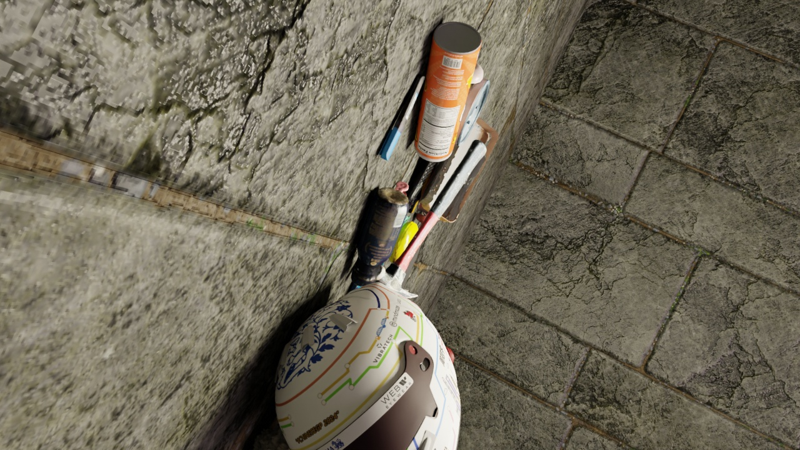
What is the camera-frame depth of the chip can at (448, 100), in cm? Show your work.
Edges: (461, 22), (433, 162)
Actual size parallel to the image plane ≈ 20.2 cm
Size in the image = √((461 - 433)² + (162 - 22)²) = 143 px
Focal length ≈ 570 px
Depth = focal length · actual size / size in the image = 570 · 20.2 / 143 = 80.5 cm
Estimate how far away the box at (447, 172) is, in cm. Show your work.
Edges: (491, 126), (441, 220)
Actual size parallel to the image plane ≈ 20.5 cm
Size in the image = √((491 - 441)² + (220 - 126)²) = 106 px
Depth = focal length · actual size / size in the image = 570 · 20.5 / 106 = 110.2 cm
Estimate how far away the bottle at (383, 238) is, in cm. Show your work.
Edges: (394, 188), (357, 288)
Actual size parallel to the image plane ≈ 15.9 cm
Size in the image = √((394 - 357)² + (288 - 188)²) = 107 px
Depth = focal length · actual size / size in the image = 570 · 15.9 / 107 = 84.7 cm
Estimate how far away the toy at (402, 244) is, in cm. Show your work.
Edges: (415, 221), (389, 260)
Actual size parallel to the image plane ≈ 9.1 cm
Size in the image = √((415 - 389)² + (260 - 221)²) = 47 px
Depth = focal length · actual size / size in the image = 570 · 9.1 / 47 = 110.4 cm
